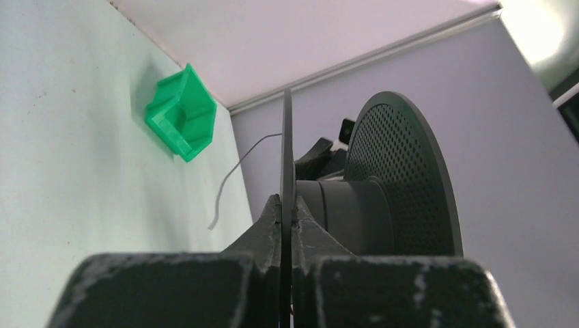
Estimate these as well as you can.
1. How far off is the point at (557, 277) from whoever took this picture in centimetres?
Roughly 70.4 cm.
2. Looking at this photo, what's the depth of the point at (138, 100) in centimetres?
Roughly 55.6 cm.
3. Which is farther out, the point at (63, 237) or the point at (270, 139)?
The point at (270, 139).
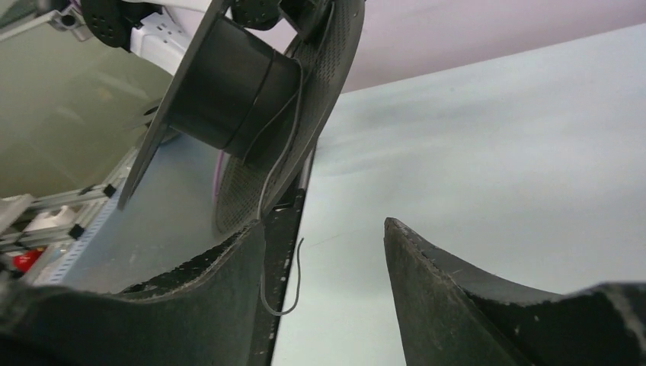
4. How far off is the point at (513, 262) from whoever took this picture in centimetres?
Roughly 36.7 cm.
5. Looking at this photo, what's the depth of the point at (383, 175) in centimetres?
Roughly 53.5 cm.
6. Which is farther out, the point at (317, 216) or the point at (420, 120)?
The point at (420, 120).
